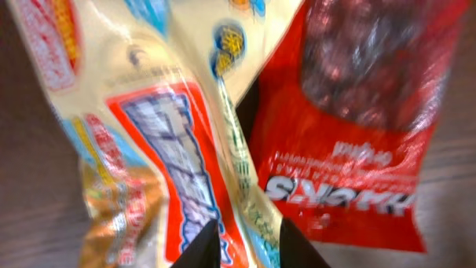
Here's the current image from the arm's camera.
> Fingertips to the glossy red plastic packet at 355,73: how far? Roughly is fine.
It's 91 mm.
